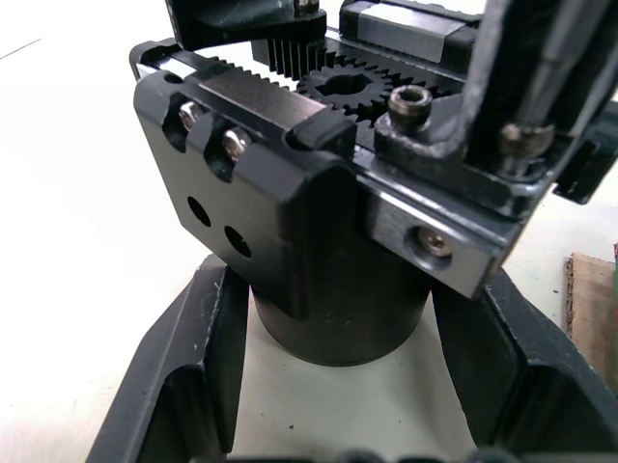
Looking at this photo, what's the depth of the spot at column 306, row 313? Tell me briefly.
6.2 centimeters or so.

Which is nearer in depth, the spot at column 516, row 425 or the spot at column 81, row 171? Answer in a sentence.
That would be the spot at column 516, row 425.

From this vantage point, how far off is the spot at column 213, row 314? Answer in a sentence.
The depth is 6.5 centimeters.

